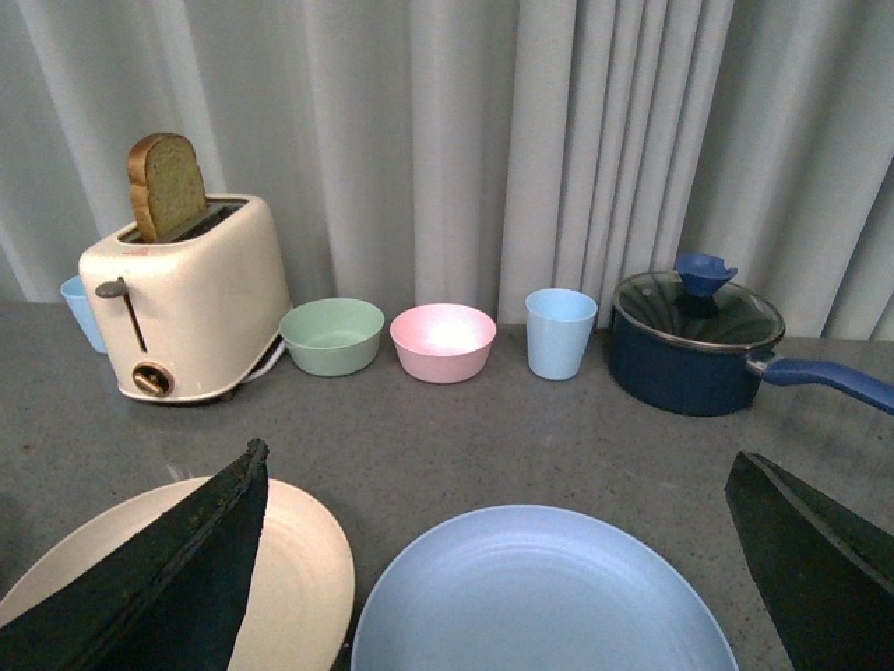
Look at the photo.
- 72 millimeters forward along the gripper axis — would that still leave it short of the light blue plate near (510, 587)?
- Yes
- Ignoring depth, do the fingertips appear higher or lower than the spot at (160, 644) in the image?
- In the image, the fingertips appear higher than the spot at (160, 644).
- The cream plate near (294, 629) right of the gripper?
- No
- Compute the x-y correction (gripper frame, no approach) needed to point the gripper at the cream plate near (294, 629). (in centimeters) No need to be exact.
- In gripper coordinates, pointing the fingers straight at the cream plate near (294, 629) calls for a shift of 11 centimeters to the left and 27 centimeters down.
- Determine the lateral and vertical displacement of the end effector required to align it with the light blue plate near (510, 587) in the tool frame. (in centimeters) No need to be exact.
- Aligning the claw with the light blue plate near (510, 587) in the gripper's frame takes 4 centimeters to the right and 27 centimeters down.
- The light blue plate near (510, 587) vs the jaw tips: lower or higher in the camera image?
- The light blue plate near (510, 587) is lower in the camera image.
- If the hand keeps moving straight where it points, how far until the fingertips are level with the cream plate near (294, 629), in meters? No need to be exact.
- The cream plate near (294, 629): 0.14 meters.
